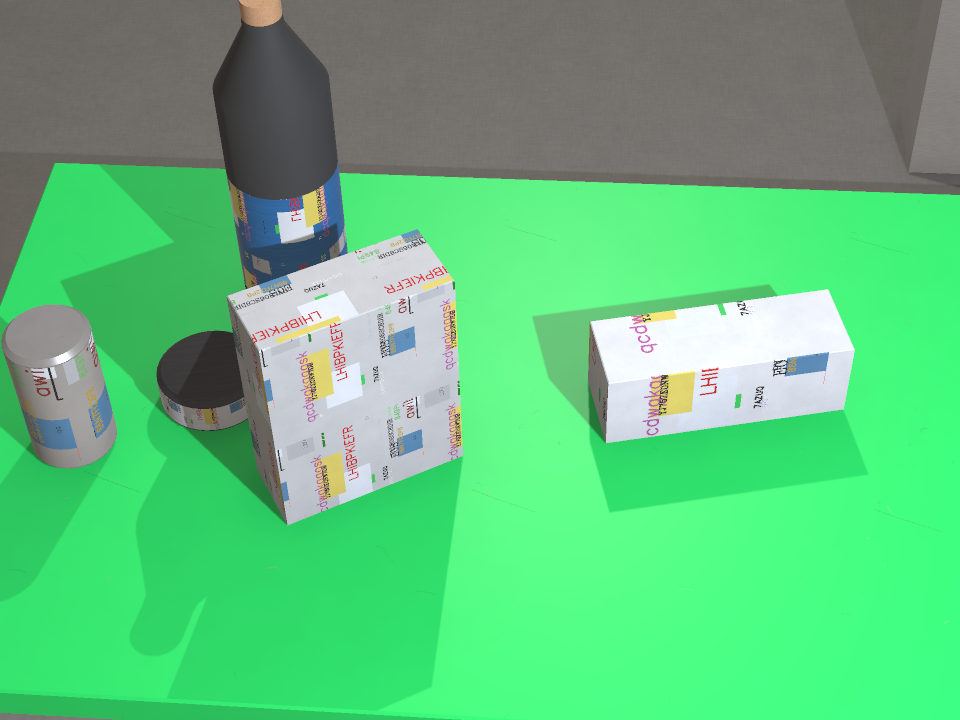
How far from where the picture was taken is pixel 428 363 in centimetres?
128.3

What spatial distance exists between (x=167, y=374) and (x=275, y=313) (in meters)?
0.21

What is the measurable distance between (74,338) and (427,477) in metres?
0.29

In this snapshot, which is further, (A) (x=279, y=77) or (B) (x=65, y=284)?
(B) (x=65, y=284)

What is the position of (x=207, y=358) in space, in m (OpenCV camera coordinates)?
(-0.217, -0.001, 1.406)

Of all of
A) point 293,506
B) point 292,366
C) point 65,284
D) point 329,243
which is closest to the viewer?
point 292,366

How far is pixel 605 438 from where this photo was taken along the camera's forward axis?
1378mm

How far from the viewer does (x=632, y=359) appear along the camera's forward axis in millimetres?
1346

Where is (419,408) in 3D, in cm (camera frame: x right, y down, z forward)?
(-4.5, 3.6, 131.2)

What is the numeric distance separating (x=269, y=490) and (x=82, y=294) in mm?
287

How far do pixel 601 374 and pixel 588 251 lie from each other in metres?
0.21

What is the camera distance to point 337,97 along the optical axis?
2.69m

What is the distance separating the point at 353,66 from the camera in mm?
2741

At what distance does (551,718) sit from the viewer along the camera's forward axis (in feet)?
3.97

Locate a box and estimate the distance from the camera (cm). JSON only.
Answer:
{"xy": [350, 374], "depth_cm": 125.2}

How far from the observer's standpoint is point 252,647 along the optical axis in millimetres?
1256

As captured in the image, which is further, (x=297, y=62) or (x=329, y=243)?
(x=329, y=243)

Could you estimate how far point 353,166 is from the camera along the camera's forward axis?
8.449ft
